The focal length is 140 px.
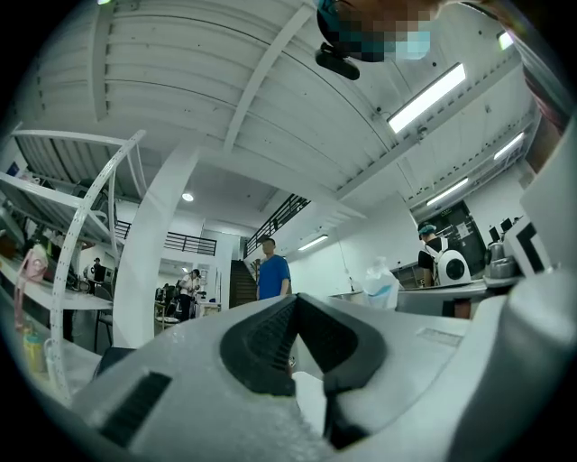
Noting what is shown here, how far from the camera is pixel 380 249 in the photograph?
8.909ft

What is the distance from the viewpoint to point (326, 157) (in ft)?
5.935

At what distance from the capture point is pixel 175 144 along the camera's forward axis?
3.465 feet

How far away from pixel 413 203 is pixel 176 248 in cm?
842.8

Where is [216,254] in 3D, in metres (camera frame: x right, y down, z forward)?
(-3.297, 1.136, 5.547)

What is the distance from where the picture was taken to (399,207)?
2.515 meters

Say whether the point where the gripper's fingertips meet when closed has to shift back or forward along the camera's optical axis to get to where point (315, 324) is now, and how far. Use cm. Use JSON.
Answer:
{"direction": "back", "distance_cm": 3.3}

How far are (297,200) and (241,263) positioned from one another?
3.898 metres

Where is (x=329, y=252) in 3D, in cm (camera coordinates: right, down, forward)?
(112.6, 70.1, 389.5)

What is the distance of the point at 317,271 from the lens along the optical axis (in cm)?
407.8

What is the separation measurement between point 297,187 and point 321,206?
0.982m

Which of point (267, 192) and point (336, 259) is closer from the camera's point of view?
point (336, 259)

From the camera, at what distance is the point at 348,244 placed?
135.13 inches

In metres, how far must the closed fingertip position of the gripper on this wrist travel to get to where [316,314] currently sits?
0.034

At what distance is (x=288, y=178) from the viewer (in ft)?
6.286

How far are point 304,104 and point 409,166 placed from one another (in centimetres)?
219.5

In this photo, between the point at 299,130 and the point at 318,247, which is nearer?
the point at 299,130

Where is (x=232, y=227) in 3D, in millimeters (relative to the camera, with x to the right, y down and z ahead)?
(-3139, -32, 6896)

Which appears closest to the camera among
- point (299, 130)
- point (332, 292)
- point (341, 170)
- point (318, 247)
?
point (299, 130)

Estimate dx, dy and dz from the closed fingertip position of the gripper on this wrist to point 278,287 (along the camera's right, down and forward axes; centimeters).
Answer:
(-16.9, 67.3, 148.2)

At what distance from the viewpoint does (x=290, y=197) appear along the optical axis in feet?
13.386

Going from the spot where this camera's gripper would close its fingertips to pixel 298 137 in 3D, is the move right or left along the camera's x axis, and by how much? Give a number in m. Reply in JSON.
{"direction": "right", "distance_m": 0.087}

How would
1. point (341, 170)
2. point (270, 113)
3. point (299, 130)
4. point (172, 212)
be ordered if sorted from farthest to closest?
point (341, 170), point (299, 130), point (270, 113), point (172, 212)

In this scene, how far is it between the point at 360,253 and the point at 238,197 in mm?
5544

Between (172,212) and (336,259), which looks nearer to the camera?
(172,212)

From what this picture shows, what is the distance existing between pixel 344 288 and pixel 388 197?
2.477 meters

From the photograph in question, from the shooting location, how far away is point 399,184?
7.730 feet
